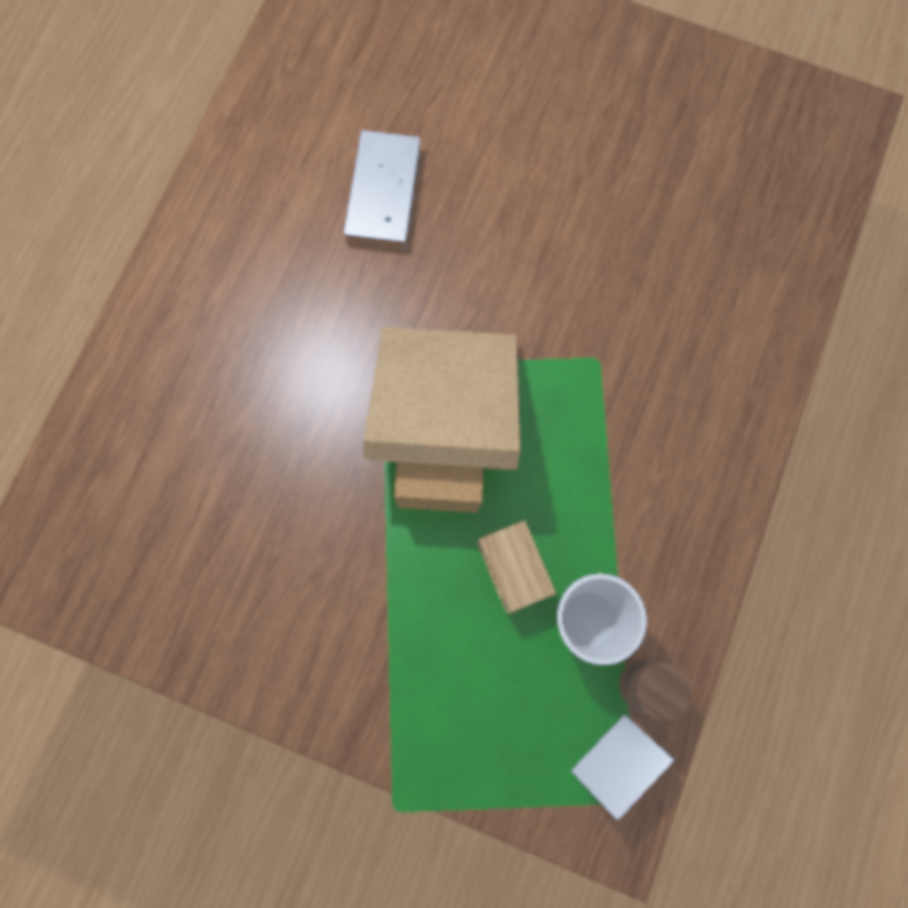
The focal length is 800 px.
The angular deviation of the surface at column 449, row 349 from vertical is 57 deg.
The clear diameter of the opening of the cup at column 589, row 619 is 3 in.
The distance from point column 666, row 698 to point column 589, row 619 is 5 in.
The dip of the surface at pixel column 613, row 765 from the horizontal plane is 39 deg.
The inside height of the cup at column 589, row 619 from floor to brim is 3 in.
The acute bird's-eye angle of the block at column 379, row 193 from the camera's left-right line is 83 deg.
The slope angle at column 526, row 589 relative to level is 0 deg.
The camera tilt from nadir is 12 deg.
